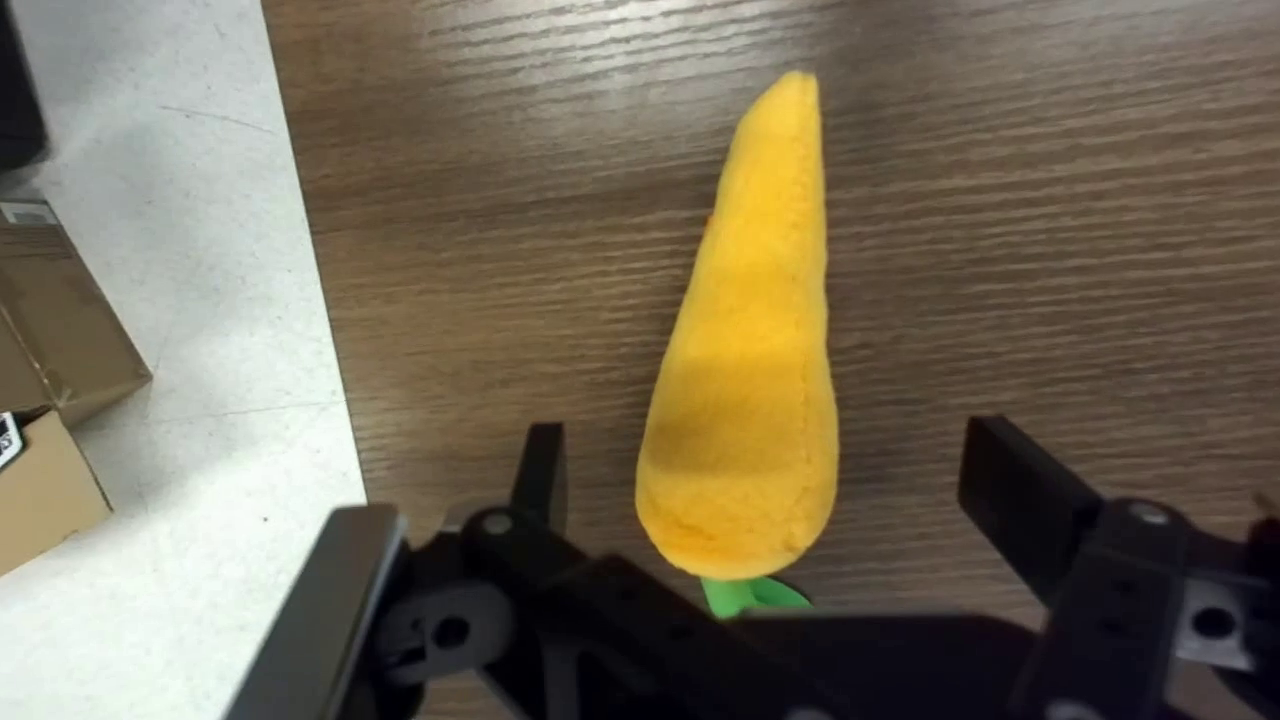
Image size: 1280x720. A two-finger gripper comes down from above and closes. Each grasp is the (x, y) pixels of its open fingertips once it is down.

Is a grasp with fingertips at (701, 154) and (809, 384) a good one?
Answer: No

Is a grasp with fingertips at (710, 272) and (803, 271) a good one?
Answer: No

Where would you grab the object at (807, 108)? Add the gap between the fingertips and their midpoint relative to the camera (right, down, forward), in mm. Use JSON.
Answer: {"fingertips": [[612, 353], [892, 405]], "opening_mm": 61, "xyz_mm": [23, 4, 159]}

